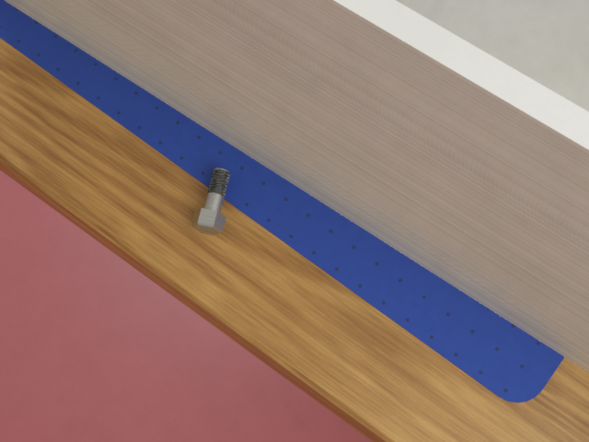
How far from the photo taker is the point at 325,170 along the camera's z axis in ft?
1.35

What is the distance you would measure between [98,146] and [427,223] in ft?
0.53

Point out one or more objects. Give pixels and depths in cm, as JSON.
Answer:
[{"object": "bolt", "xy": [213, 205], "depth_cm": 43.7}]

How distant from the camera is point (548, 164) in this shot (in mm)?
291

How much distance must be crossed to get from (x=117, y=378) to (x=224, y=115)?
29.82 inches

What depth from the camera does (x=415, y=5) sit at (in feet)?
1.57

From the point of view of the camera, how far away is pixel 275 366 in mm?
438

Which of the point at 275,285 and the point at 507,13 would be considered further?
the point at 507,13

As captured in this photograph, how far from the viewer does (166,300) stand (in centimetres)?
116.2

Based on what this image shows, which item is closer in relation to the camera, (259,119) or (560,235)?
(560,235)

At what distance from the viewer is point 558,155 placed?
28.4 centimetres

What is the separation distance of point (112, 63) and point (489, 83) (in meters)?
0.24

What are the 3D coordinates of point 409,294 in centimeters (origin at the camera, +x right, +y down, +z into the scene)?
(5.1, 3.2, 43.4)

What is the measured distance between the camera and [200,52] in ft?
1.26

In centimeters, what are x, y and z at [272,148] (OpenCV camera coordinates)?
(-0.9, -3.1, 42.8)

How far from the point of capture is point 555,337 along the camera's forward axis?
0.41 meters

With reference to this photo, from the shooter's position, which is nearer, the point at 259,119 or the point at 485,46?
the point at 259,119
